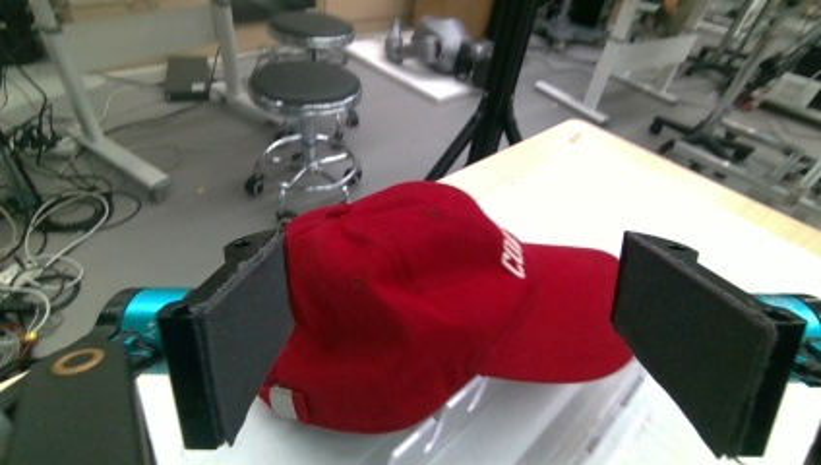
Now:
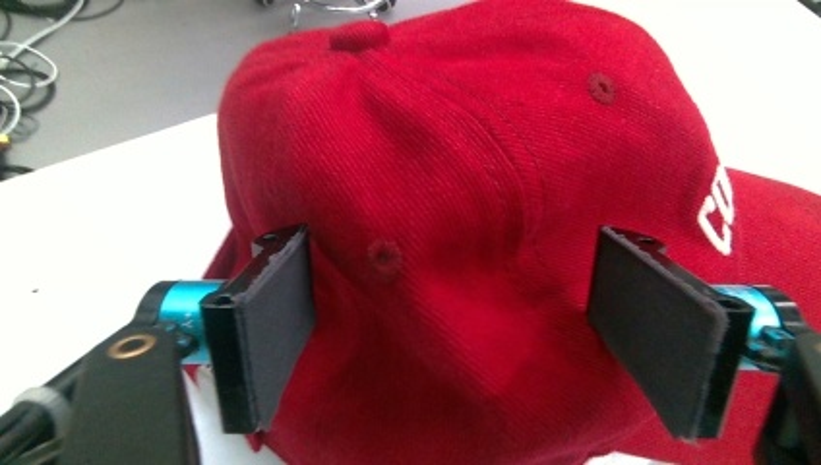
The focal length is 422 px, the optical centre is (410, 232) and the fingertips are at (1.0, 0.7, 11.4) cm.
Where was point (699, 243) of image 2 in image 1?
[506, 272]
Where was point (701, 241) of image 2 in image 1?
[507, 272]
